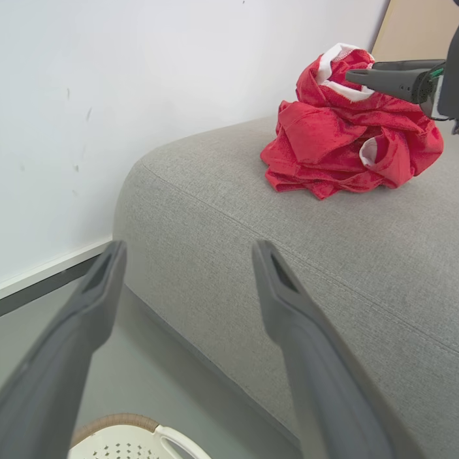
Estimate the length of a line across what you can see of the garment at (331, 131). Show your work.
Physical span: about 15.4 cm
Endpoints: (296, 94), (381, 184)
Span in pixels = sqrt((381 - 296)^2 + (184 - 94)^2) = 124 px
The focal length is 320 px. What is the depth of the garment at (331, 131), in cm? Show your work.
Depth = focal length * physical span / span in pixels = 320 * 15.4 / 124 = 39.7 cm
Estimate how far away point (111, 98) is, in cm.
53.5
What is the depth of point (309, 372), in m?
0.08
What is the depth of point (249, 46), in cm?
71.5
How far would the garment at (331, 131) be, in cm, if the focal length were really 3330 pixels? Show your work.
Depth = focal length * physical span / span in pixels = 3330 * 15.4 / 124 = 413.6 cm
